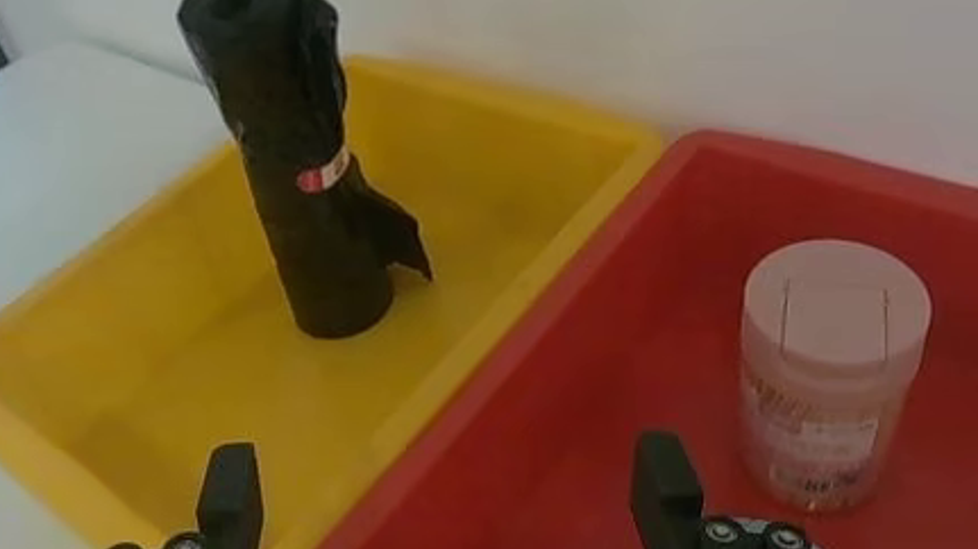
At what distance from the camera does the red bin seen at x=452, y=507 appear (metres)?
~0.273 m
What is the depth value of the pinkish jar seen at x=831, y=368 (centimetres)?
~24.2 cm
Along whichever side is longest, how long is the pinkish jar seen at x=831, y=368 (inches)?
~3.4 in
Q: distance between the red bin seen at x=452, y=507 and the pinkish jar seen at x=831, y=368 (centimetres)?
~11.5 cm
